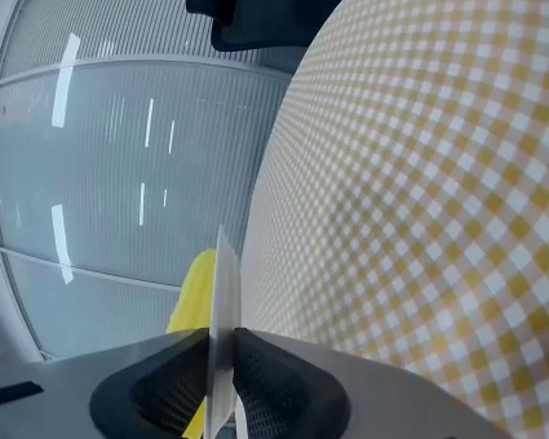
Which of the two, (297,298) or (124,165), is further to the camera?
(124,165)

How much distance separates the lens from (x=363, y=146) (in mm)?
212

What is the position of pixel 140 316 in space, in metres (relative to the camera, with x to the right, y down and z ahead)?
(-0.750, 0.568, 0.864)

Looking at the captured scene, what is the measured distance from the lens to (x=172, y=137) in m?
0.70

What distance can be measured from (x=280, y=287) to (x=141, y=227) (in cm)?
73.2

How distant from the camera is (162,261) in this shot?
2.693 feet

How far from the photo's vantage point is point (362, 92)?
21.2 centimetres

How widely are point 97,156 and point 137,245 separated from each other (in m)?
0.46

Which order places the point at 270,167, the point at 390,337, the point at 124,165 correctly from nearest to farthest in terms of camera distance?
the point at 390,337 < the point at 270,167 < the point at 124,165

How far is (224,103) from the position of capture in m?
0.72

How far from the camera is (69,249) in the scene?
65.8 cm

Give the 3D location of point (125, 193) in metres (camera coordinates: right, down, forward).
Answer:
(-0.642, -0.131, 0.697)

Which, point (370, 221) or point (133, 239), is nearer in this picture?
point (370, 221)

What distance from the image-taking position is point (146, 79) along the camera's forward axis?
1.983 ft

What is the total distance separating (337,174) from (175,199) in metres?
0.72

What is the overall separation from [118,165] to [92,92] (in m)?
0.37

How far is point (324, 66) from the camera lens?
29.8 cm

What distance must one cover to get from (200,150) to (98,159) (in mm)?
472

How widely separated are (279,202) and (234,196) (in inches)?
16.74

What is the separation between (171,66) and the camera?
2.037 ft

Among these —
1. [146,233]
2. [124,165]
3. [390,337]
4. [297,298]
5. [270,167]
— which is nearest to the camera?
[390,337]

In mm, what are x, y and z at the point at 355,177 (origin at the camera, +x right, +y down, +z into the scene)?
(92, -47, 220)

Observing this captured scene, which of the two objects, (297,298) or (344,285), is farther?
(297,298)
